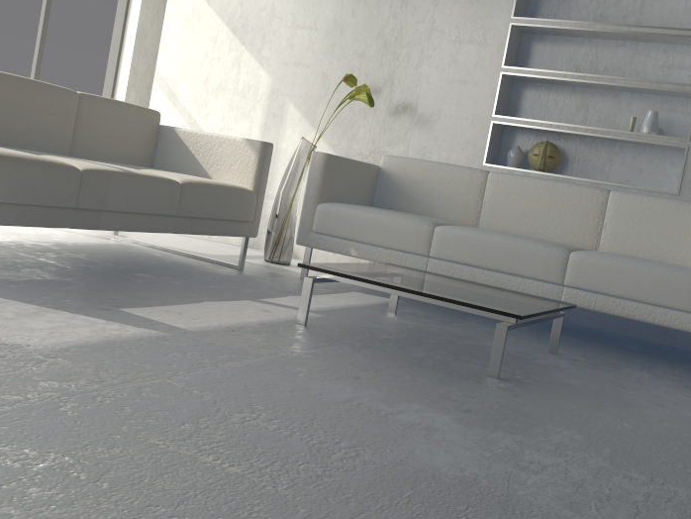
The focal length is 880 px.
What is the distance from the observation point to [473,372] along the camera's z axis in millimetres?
2554

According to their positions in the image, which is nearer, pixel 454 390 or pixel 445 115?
pixel 454 390

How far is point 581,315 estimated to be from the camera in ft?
14.2

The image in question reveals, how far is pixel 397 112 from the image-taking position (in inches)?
187

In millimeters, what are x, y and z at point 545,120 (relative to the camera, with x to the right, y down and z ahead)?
(1039, -725, 4614)

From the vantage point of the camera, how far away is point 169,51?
212 inches

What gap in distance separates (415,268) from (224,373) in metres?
1.59

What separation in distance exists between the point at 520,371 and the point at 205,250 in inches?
88.4

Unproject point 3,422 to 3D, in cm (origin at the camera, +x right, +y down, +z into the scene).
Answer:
(-54, 26, 136)

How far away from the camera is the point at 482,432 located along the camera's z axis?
6.23ft

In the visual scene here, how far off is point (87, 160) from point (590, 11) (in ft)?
8.94

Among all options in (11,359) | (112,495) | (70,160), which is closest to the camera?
(112,495)

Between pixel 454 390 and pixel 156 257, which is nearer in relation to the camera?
pixel 454 390

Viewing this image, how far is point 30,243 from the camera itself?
352 centimetres

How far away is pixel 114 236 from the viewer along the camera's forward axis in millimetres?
4275

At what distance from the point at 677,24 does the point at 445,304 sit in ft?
8.12

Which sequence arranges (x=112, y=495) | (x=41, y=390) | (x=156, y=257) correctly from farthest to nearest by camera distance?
(x=156, y=257) → (x=41, y=390) → (x=112, y=495)

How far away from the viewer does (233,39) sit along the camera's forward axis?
5.19m

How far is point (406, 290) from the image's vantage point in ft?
8.70

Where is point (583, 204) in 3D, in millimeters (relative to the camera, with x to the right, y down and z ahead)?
(1086, -253, 4089)

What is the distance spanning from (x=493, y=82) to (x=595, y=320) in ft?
4.22

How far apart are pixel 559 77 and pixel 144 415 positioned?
3.37 metres

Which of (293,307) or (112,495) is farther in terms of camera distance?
(293,307)
